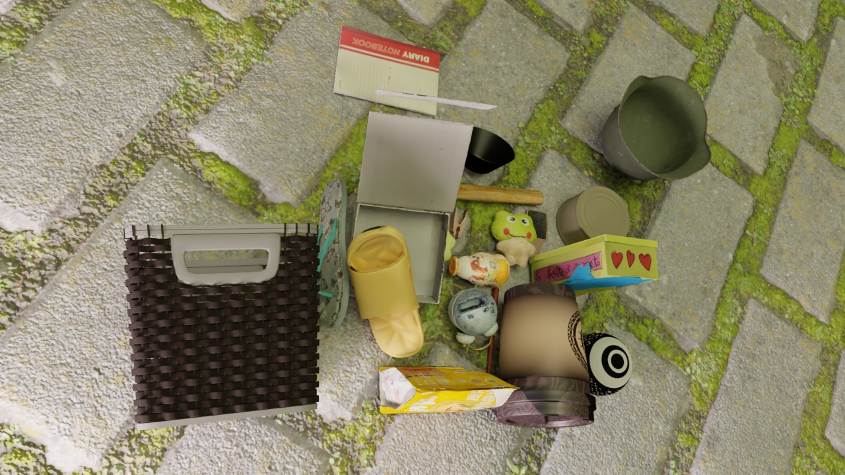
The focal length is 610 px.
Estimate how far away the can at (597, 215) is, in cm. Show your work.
Edges: (555, 220), (628, 209)
Actual size across the line of sight ~ 15.0 cm
Size in the image = sqrt((628 - 555)**2 + (220 - 209)**2) = 74 px
Depth = focal length * actual size / size in the image = 610 * 15.0 / 74 = 123.6 cm
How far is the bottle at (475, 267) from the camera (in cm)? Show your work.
Edges: (448, 267), (509, 270)
Actual size across the line of sight ~ 11.4 cm
Size in the image = sqrt((509 - 448)**2 + (270 - 267)**2) = 61 px
Depth = focal length * actual size / size in the image = 610 * 11.4 / 61 = 114.0 cm
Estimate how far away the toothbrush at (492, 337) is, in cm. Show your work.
Edges: (495, 287), (489, 373)
Actual size across the line of sight ~ 16.0 cm
Size in the image = sqrt((495 - 489)**2 + (373 - 287)**2) = 86 px
Depth = focal length * actual size / size in the image = 610 * 16.0 / 86 = 113.5 cm
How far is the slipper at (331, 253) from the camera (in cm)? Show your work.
Edges: (334, 178), (333, 326)
Actual size across the line of sight ~ 24.8 cm
Size in the image = sqrt((334 - 333)**2 + (326 - 178)**2) = 148 px
Depth = focal length * actual size / size in the image = 610 * 24.8 / 148 = 102.2 cm
